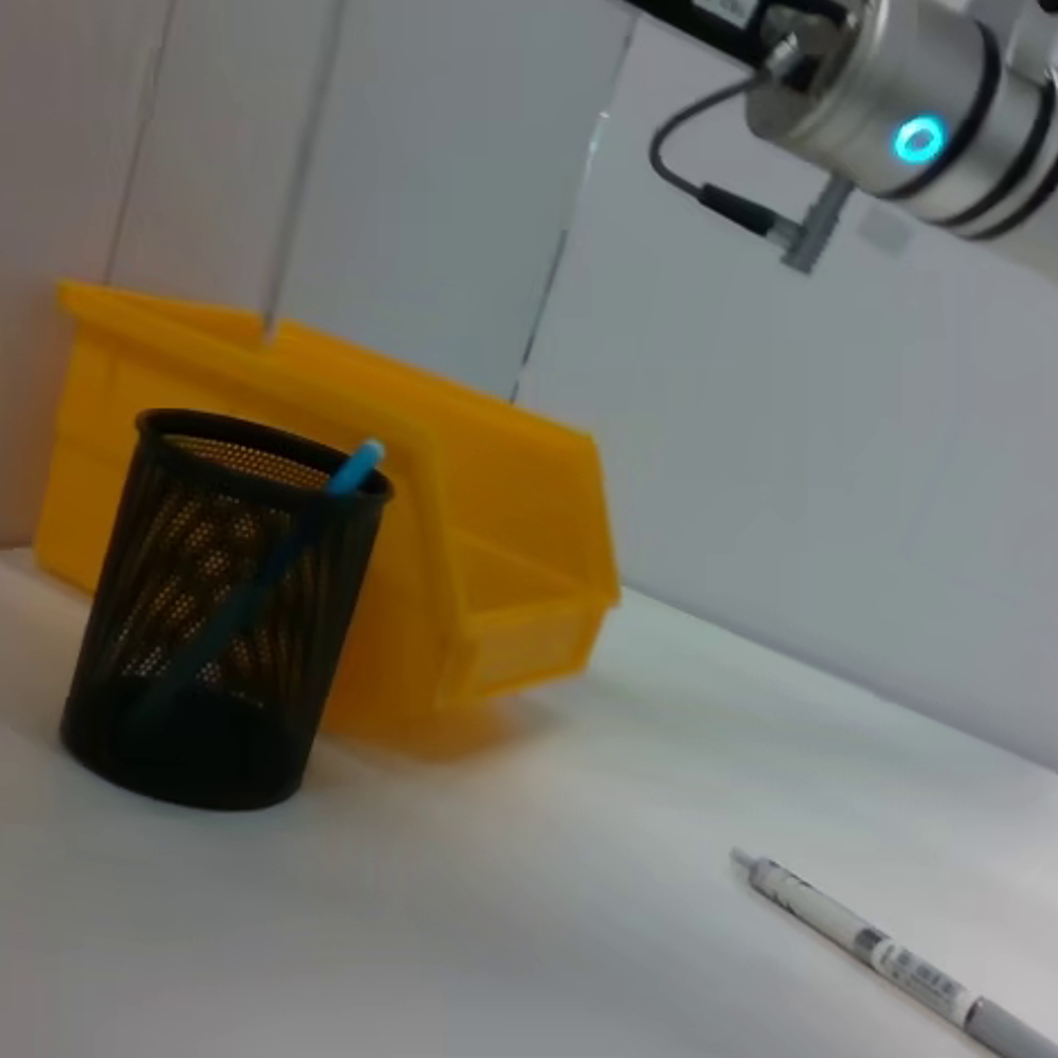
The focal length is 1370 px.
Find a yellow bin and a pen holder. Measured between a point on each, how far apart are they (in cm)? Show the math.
Yellow bin: pixel (504, 522), depth ≈ 59.6 cm
Pen holder: pixel (233, 571), depth ≈ 40.0 cm
Offset across the image ≈ 9.1 cm
Depth offset = 59.6 - 40.0 = 19.6 cm
Distance = sqrt(offset across the image^2 + depth offset^2) = sqrt(9.1^2 + 19.6^2) = 21.6 cm
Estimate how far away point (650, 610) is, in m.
0.866
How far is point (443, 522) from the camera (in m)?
0.464
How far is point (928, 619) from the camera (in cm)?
82.9
